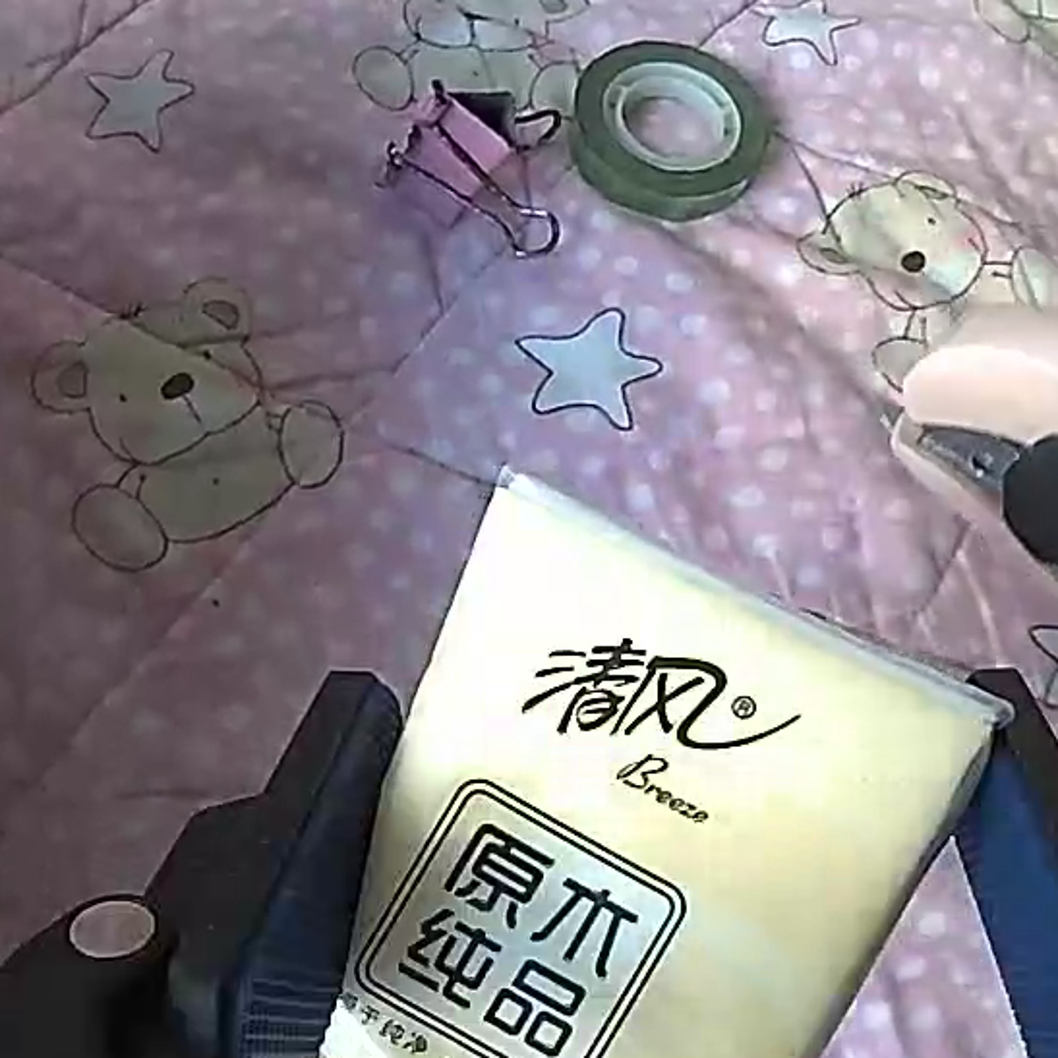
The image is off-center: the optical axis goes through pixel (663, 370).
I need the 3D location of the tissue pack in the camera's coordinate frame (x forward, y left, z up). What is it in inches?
(3.7, 0.2, -1.8)
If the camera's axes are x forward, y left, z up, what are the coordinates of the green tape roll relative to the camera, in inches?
(11.2, -0.1, 2.5)
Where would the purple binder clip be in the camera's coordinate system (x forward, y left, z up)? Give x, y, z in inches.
(10.0, 1.7, 1.8)
